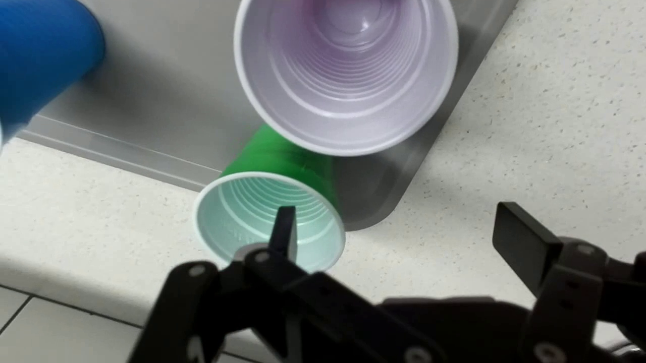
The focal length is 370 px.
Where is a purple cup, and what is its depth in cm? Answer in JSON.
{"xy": [346, 62], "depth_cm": 24.7}
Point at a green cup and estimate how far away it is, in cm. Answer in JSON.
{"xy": [276, 175], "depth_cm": 19.4}
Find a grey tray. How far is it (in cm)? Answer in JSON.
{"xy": [155, 117], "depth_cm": 32.0}
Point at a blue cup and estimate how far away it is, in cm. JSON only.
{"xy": [52, 44], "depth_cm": 23.1}
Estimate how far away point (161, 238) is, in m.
0.421
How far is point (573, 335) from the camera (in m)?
0.074
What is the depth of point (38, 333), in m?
0.491
